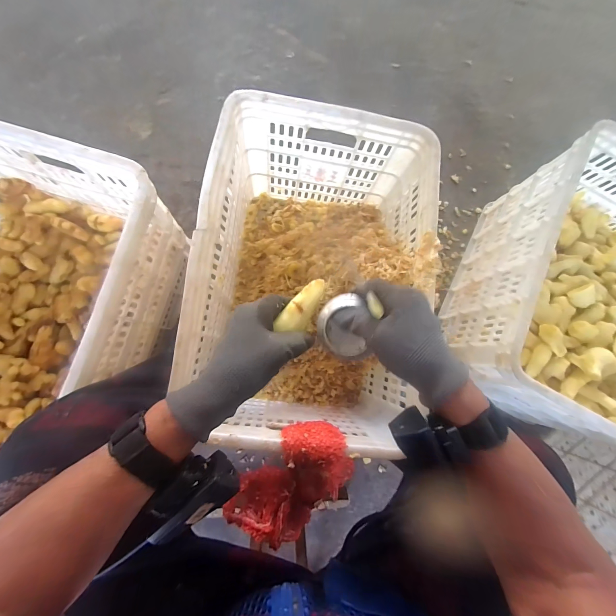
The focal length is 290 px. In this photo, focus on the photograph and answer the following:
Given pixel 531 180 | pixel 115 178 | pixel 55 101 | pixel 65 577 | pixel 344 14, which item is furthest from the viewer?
pixel 344 14

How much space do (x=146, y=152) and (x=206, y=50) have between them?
0.345 metres

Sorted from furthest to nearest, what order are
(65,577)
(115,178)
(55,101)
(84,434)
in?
(55,101) → (115,178) → (84,434) → (65,577)

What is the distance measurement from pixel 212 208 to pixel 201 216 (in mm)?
24

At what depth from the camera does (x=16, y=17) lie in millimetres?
714

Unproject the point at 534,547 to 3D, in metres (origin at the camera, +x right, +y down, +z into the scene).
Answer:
(0.173, 0.183, 0.219)

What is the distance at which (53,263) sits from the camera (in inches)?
23.63

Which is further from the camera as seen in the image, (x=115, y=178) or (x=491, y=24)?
(x=491, y=24)

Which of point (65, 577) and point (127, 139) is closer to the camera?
point (65, 577)

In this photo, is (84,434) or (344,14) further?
(344,14)

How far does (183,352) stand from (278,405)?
283 mm

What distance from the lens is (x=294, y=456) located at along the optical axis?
14.55 inches

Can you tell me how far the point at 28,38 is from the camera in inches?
27.98

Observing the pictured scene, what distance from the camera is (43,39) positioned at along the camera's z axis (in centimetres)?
72.1

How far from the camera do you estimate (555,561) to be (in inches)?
8.38

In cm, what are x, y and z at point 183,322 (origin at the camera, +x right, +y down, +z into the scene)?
(-16.7, 2.0, 38.4)

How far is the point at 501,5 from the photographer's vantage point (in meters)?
1.081

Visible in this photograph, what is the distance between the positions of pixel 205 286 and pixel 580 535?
1.510 feet

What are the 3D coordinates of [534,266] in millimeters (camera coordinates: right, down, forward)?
(378, -69, 479)

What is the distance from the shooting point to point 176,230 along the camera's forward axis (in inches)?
21.52

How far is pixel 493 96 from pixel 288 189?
0.751m

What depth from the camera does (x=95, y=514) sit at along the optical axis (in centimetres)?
19.1

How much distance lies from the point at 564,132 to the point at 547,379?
2.774 feet
